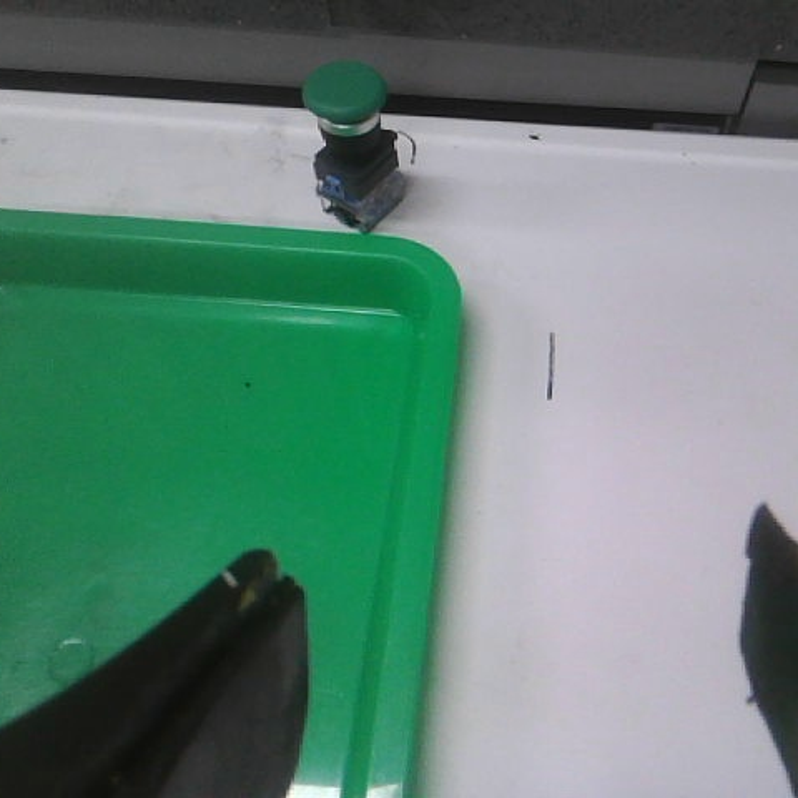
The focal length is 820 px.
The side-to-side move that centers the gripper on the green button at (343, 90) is 7.7 cm left.
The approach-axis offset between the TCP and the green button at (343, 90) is 29.3 cm.
